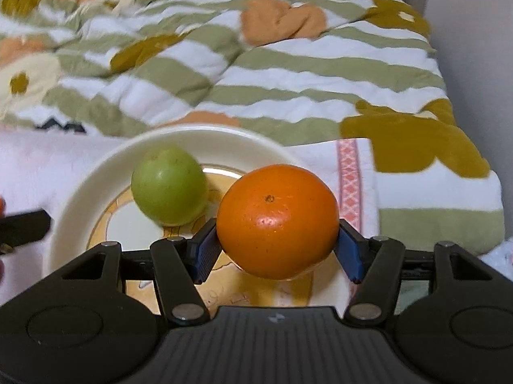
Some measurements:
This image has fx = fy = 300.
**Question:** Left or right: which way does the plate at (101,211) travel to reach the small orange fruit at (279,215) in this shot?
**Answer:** Right.

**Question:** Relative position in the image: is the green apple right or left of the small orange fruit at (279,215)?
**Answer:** Left.

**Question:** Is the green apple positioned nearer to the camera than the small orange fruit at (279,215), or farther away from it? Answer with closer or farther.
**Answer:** Farther.

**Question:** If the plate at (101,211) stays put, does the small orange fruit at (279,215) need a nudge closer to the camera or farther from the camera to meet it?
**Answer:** Farther.

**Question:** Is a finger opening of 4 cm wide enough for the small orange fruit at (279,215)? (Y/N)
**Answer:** N.

